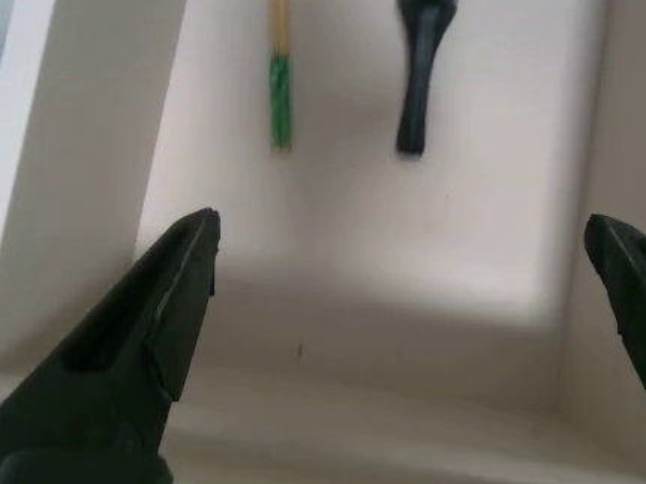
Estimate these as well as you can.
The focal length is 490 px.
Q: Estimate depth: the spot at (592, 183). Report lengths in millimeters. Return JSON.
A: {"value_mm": 331}
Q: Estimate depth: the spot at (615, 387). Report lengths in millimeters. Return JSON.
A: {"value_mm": 272}
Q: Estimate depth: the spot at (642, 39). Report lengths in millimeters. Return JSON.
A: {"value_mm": 292}
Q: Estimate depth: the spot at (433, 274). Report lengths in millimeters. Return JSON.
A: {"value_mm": 345}
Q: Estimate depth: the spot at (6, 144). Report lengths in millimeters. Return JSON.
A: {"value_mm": 247}
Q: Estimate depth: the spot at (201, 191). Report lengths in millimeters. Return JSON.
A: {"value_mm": 360}
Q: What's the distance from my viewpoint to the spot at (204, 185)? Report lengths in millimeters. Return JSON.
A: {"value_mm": 359}
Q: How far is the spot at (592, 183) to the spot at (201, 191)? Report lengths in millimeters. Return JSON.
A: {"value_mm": 279}
